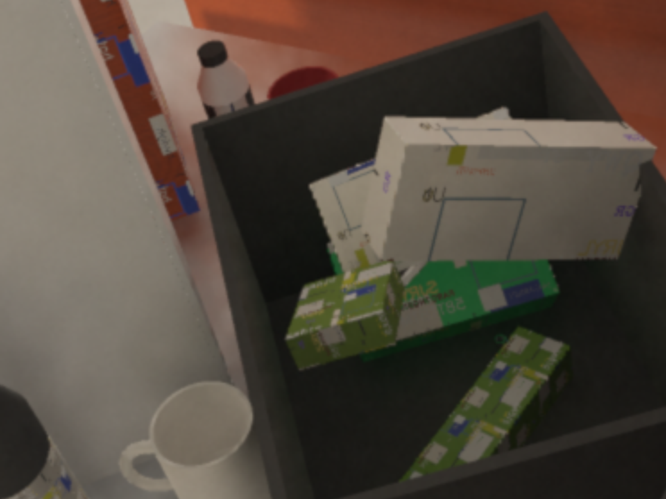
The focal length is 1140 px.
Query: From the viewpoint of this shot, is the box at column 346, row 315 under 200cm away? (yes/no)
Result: Yes
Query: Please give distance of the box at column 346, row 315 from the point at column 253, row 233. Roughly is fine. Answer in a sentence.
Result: I'd say 24cm.
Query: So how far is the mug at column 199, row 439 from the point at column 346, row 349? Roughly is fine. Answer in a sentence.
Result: It comes to 21cm.
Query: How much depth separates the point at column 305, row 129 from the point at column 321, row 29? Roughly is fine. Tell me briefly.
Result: Looks like 48cm.
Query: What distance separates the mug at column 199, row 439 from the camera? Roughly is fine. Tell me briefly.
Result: Roughly 94cm.
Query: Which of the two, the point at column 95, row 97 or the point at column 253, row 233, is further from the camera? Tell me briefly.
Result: The point at column 253, row 233, I'd say.
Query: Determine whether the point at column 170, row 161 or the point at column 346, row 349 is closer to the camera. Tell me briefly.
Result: Should be the point at column 346, row 349.
